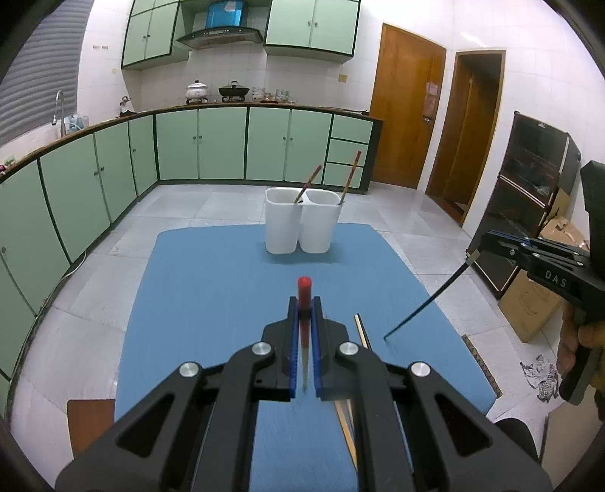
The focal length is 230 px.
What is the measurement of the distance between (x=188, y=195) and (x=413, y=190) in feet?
8.57

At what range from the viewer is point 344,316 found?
0.37 m

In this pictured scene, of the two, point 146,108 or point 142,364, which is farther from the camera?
point 146,108

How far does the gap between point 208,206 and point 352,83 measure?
6.414 feet

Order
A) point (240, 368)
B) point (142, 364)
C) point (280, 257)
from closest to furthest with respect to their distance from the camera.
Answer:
point (240, 368), point (142, 364), point (280, 257)

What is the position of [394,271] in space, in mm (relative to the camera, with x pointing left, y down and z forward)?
(-200, 51, 486)

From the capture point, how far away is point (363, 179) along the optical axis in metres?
2.14

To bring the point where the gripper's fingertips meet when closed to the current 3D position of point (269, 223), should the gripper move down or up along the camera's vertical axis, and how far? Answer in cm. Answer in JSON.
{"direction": "up", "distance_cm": 8.2}

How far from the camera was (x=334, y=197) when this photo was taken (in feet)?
1.57

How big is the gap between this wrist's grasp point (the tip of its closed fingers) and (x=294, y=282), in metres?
0.29

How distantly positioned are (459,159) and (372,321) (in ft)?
9.96

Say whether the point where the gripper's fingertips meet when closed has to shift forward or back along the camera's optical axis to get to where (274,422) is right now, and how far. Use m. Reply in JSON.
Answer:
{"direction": "forward", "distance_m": 0.088}

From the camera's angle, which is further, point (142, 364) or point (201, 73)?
point (201, 73)

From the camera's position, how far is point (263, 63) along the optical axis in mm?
1823

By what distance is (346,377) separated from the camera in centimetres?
6.6

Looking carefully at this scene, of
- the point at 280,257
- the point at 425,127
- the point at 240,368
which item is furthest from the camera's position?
the point at 425,127

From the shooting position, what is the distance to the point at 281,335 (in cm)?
8.7

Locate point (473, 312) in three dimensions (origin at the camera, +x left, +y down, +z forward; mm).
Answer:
(-998, 379, 1060)

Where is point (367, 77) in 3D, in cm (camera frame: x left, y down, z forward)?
(-69.2, -187.0, 196.2)

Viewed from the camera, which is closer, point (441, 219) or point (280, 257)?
point (280, 257)

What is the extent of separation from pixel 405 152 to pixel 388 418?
3017 millimetres

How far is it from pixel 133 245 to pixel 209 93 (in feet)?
5.98

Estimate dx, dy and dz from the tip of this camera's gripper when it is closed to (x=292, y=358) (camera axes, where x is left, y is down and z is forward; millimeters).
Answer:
(4, 4, -56)

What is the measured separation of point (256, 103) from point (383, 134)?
151.0 centimetres

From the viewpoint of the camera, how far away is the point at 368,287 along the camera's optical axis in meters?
0.43

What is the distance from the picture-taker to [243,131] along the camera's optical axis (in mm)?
1806

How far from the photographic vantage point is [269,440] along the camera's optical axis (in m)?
0.20
